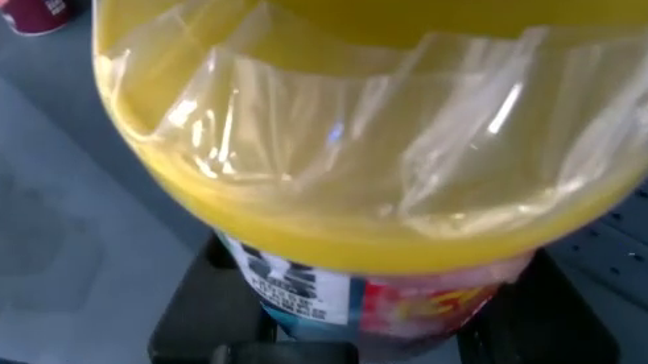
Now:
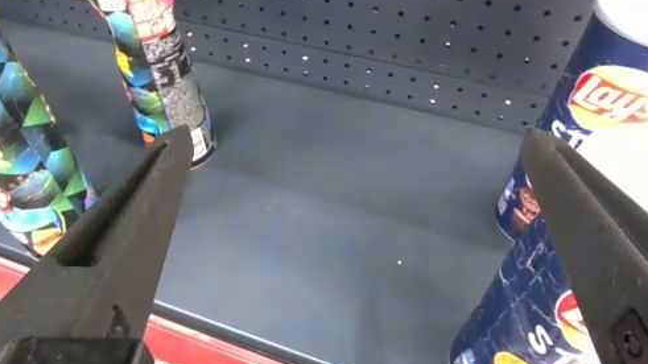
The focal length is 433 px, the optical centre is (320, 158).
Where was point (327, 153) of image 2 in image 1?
out of view
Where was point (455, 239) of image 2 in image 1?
out of view
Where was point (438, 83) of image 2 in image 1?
out of view
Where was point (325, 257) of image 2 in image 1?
out of view
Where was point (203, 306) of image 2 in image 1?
out of view
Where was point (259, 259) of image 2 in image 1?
out of view
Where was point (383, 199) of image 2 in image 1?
out of view
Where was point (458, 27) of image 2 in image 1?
out of view
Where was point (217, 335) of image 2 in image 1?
out of view
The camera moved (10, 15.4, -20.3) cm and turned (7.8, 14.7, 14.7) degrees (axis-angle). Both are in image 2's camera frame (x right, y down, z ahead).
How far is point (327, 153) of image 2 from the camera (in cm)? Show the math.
In image 1: out of view, so can't triangulate
Estimated depth ≈ 43.5 cm
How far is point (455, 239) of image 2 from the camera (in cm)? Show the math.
In image 1: out of view, so can't triangulate
Estimated depth ≈ 36.9 cm
